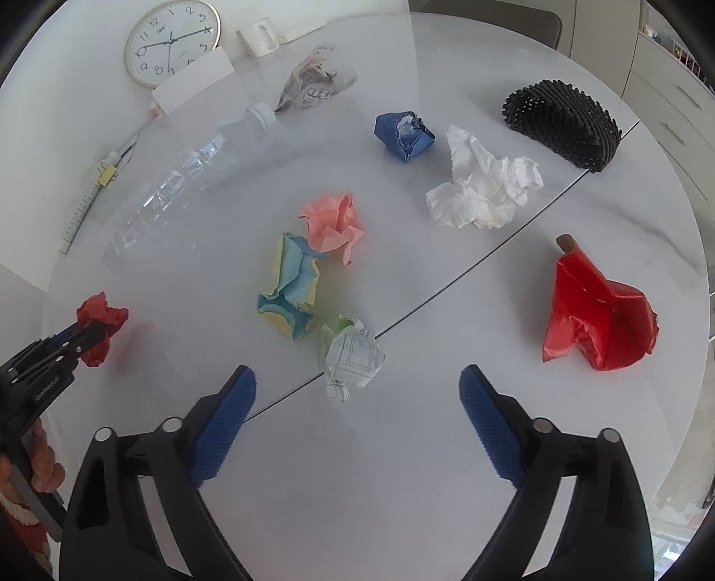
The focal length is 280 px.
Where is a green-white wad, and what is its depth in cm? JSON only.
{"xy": [353, 358], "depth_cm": 11.5}
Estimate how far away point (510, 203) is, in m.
0.14
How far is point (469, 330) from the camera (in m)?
0.14
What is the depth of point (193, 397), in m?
0.16
